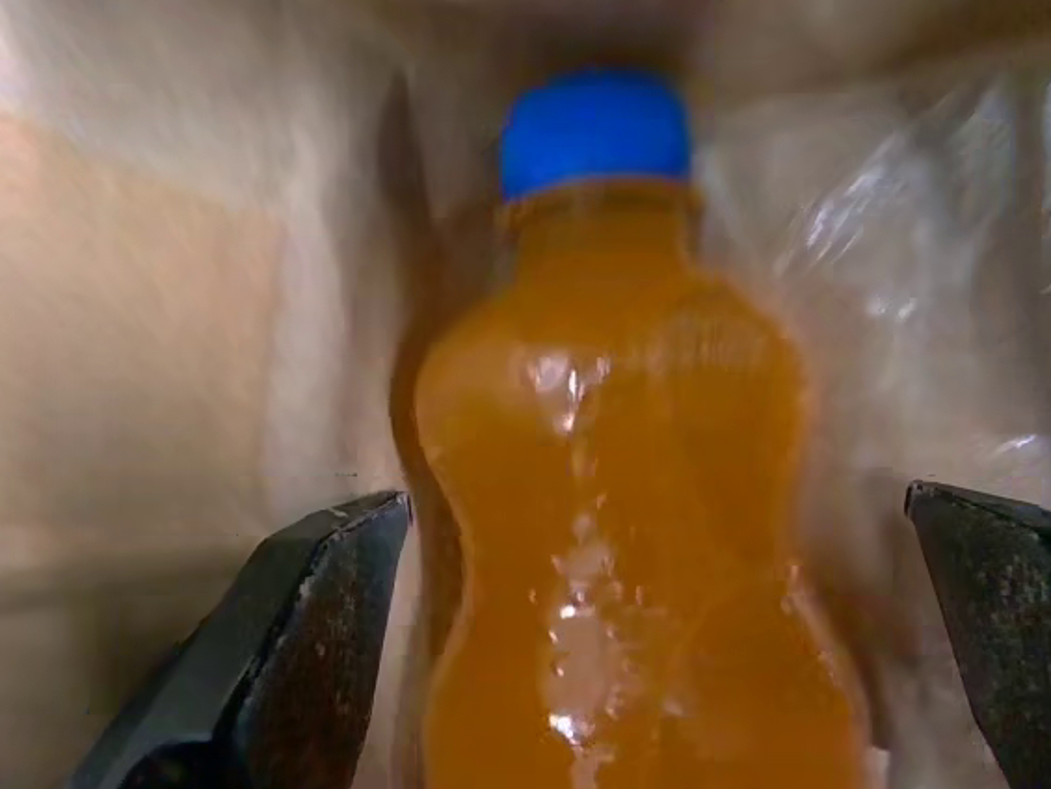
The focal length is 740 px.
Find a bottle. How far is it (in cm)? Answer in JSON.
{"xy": [646, 724], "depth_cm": 8.1}
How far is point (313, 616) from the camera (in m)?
0.071
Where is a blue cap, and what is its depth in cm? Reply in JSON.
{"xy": [588, 125], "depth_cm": 9.3}
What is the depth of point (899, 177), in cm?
11.1
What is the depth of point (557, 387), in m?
0.086
